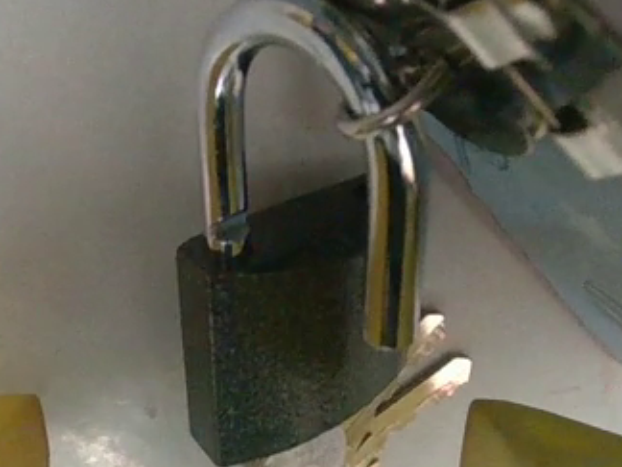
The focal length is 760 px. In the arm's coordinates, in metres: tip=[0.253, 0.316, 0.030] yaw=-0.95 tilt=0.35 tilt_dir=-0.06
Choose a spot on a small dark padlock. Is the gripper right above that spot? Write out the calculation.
Small dark padlock: pixel (283, 327)
Spot straight below the gripper: (258, 435)
Offset right in the image ~ 0.002 m
Offset up in the image ~ 0.015 m
Image right, in the arm's axes = (cos(yaw), sin(yaw)) = (cos(-0.95), sin(-0.95)) = (0.582, -0.813)
Image up, in the arm's axes = (-sin(yaw), cos(yaw)) = (0.813, 0.582)
Move = offset right * image right + offset up * image up = 0.002 * (0.582, -0.813) + 0.015 * (0.813, 0.582) = (0.013, 0.007) m
New position = tip + move = (0.253, 0.316) + (0.013, 0.007) = (0.266, 0.323) m
Length of the move = sqrt(0.013**2 + 0.007**2) = 0.015 m
Lined up (within 0.02 m)? 0.015 < 0.02, so yes
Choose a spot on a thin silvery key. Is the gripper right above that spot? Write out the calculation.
Thin silvery key: pixel (400, 408)
Spot straight below the gripper: (258, 435)
Offset right in the image ~ 0.025 m
Offset up in the image ~ -0.007 m (measured in the arm's xy plane; from this camera angle, the point appears above the landing spot)
Image right, in the arm's axes = (cos(yaw), sin(yaw)) = (cos(-0.95), sin(-0.95)) = (0.582, -0.813)
Image up, in the arm's axes = (-sin(yaw), cos(yaw)) = (0.813, 0.582)
Move = offset right * image right + offset up * image up = 0.025 * (0.582, -0.813) + (-0.007) * (0.813, 0.582) = (0.009, -0.024) m
New position = tip + move = (0.253, 0.316) + (0.009, -0.024) = (0.262, 0.292) m
Length of the move = sqrt(0.009**2 + (-0.024)**2) = 0.026 m
Lined up (within 0.02 m)? 0.026 >= 0.02, so no
